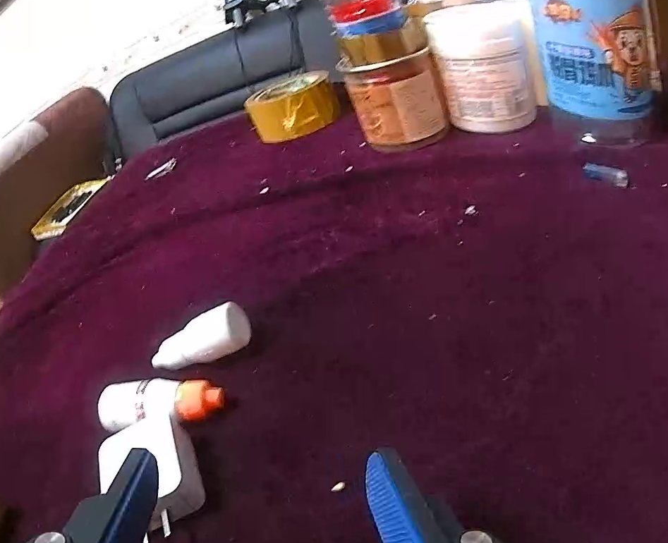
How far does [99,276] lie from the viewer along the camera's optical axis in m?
0.39

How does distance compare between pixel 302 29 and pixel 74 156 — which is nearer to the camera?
pixel 302 29

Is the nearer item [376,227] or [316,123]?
[376,227]

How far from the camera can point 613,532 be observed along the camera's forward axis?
0.373 ft

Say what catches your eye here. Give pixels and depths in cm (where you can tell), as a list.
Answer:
- yellow tape roll (294, 107): 46.3 cm
- bottles (153, 400): 20.3 cm
- blue-labelled tub (594, 58)
- charger (167, 467)

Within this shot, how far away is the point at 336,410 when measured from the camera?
195 millimetres

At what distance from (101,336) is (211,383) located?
0.455ft

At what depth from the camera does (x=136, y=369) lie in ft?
0.86

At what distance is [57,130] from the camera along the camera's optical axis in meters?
1.36

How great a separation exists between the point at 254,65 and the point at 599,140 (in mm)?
1261

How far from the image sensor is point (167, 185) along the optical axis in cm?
50.9

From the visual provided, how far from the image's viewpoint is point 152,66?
145.2 centimetres

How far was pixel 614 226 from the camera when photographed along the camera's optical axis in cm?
22.8

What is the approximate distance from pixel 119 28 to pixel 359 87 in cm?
164.6

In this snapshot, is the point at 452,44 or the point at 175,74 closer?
the point at 452,44

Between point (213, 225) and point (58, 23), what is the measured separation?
182.1cm

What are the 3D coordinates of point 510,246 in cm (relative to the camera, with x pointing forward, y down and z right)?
(24.3, -1.8, 10.5)

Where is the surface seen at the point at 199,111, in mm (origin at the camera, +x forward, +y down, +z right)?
(1423, -584, -454)
